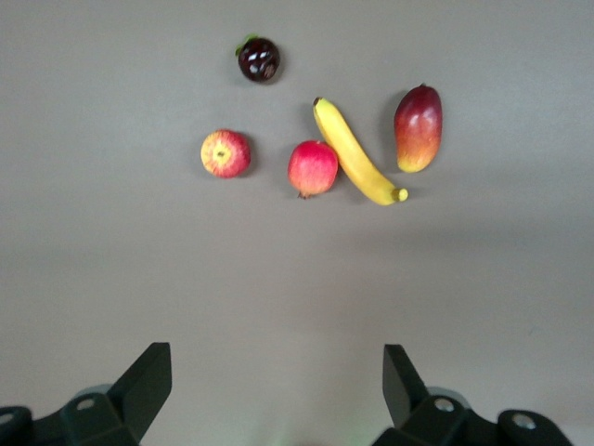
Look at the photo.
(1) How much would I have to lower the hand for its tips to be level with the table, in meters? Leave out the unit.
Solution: 0.439
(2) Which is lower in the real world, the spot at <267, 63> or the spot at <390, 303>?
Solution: spot at <390, 303>
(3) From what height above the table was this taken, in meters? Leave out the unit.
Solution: 0.584
